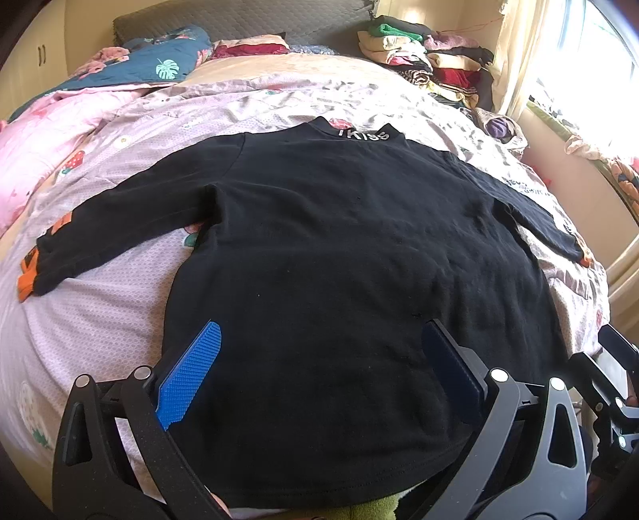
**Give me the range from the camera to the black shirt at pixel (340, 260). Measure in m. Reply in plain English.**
0.202 m from the camera.

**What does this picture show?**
A black long-sleeved top is spread out on a bed, with the dark jaws of a gripper reaching in from the bottom of the view.

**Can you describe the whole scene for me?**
A bedroom is seen from above the foot of a bed, where a black long-sleeved top lies flat on a pale patterned cover. Folded clothes are stacked near the headboard, and bright light comes through a curtained window on the right. Black gripper parts, one with a blue textured pad, fill the lower edge.

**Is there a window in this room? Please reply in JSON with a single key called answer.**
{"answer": "yes"}

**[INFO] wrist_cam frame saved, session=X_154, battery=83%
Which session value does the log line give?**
The session value is X_154.

